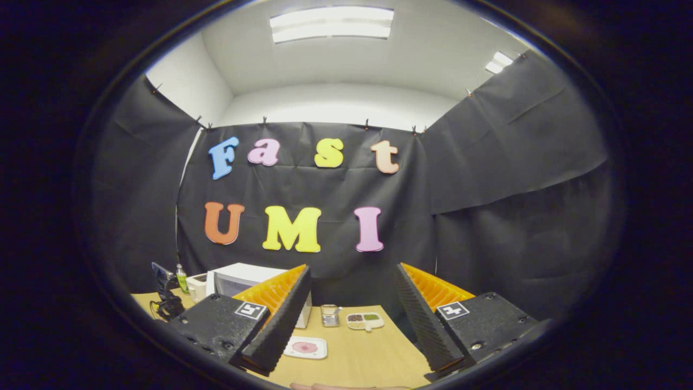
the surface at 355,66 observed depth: 1628 mm
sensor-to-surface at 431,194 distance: 1115 mm
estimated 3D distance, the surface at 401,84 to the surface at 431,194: 2051 mm
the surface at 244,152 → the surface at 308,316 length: 1220 mm
